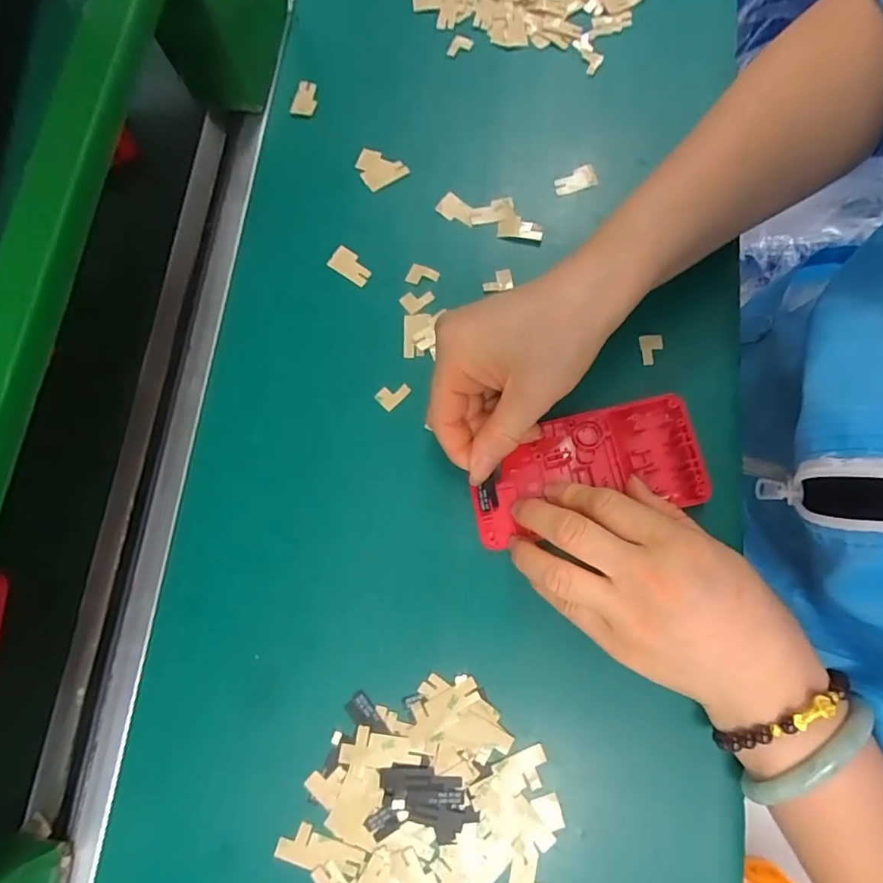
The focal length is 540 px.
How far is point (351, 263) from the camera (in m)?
0.323
